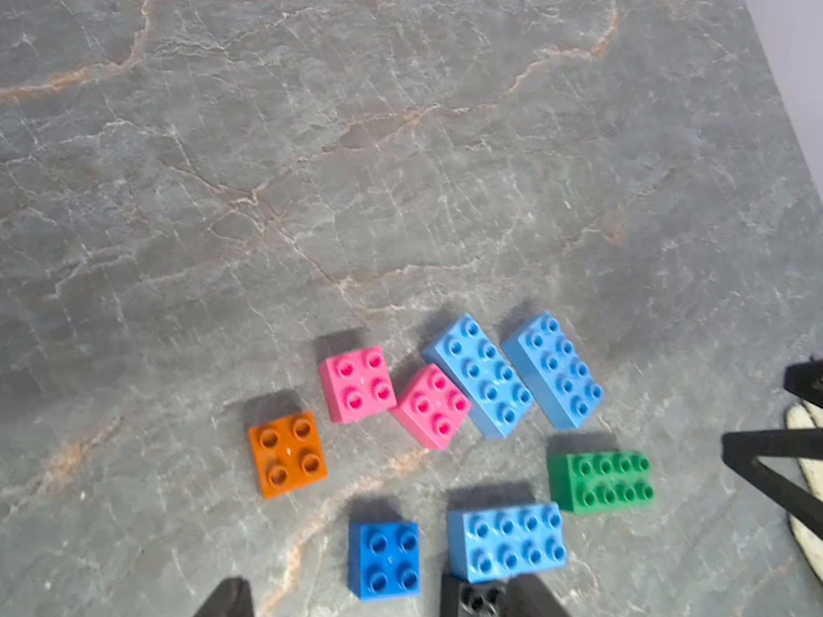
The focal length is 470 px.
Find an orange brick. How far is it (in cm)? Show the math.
Location: (288, 448)
Edge pixels: (255, 463), (321, 444)
Size in the image = sqrt((321 - 255)**2 + (463 - 444)**2) = 69 px
Actual size ~ 3.2 cm
Distance from the camera = focal length * actual size / size in the image = 470 * 3.2 / 69 = 21.8 cm
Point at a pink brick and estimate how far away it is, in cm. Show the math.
Location: (358, 383)
Edge pixels: (325, 394), (389, 375)
Size in the image = sqrt((389 - 325)**2 + (394 - 375)**2) = 67 px
Actual size ~ 3.5 cm
Distance from the camera = focal length * actual size / size in the image = 470 * 3.5 / 67 = 24.6 cm
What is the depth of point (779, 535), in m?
0.366
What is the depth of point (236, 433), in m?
0.239
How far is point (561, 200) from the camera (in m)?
0.355
